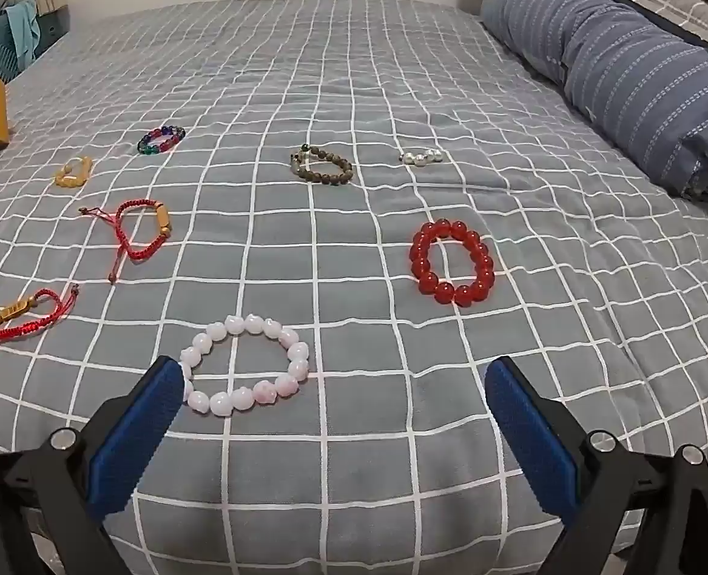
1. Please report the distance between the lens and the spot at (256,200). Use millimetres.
The spot at (256,200) sits about 301mm away.
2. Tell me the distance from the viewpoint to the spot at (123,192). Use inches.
Looks like 11.7in.
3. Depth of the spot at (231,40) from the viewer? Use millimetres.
717mm, roughly.
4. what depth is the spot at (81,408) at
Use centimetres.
About 16.6cm from the camera.
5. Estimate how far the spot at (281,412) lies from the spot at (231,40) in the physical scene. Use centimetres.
Best guess: 87.7cm.
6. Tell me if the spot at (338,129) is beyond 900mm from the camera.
No
